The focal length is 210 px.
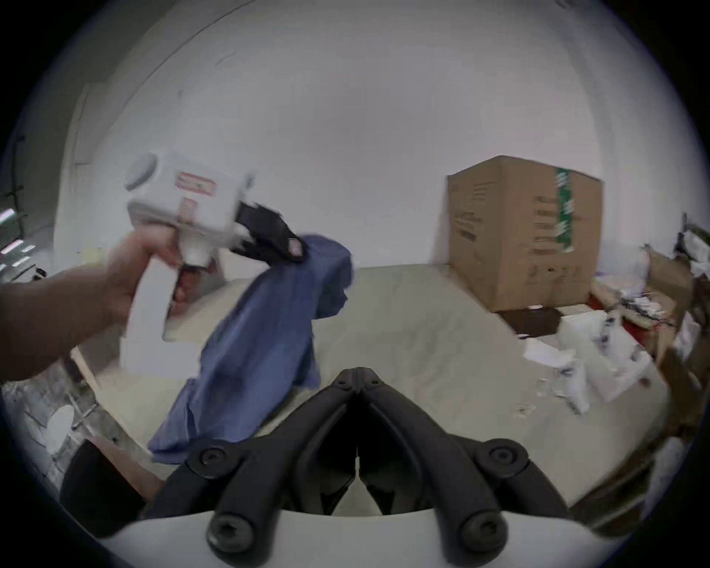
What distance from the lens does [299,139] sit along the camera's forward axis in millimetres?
1017

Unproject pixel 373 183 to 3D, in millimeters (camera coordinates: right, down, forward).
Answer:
(101, -558, 1070)

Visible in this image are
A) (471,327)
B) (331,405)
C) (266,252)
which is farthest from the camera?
(471,327)

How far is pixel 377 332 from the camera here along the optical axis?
602 millimetres

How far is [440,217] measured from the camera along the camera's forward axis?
1085 millimetres

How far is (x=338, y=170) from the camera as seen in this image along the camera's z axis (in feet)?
3.496

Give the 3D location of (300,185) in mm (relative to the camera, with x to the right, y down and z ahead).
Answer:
(-318, -582, 1123)

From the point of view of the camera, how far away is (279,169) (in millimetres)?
1099

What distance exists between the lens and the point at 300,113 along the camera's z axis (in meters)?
0.951

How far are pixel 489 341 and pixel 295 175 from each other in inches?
48.73

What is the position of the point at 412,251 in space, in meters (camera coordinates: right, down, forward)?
(0.332, -0.191, 1.181)

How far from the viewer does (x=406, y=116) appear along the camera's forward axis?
893mm

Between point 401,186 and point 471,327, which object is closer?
point 471,327

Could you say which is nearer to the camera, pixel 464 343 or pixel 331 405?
pixel 331 405

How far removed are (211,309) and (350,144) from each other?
1.157m

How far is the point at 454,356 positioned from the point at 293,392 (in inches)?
14.97

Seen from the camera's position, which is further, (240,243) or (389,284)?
(389,284)

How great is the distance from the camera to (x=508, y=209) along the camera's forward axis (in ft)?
1.583

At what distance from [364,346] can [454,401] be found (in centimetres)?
27.5

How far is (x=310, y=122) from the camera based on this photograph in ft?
3.182

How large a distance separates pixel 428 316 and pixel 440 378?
27.2 centimetres

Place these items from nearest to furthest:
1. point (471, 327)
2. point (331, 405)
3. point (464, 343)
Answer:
point (331, 405), point (464, 343), point (471, 327)

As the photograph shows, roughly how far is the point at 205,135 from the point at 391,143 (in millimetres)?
1360
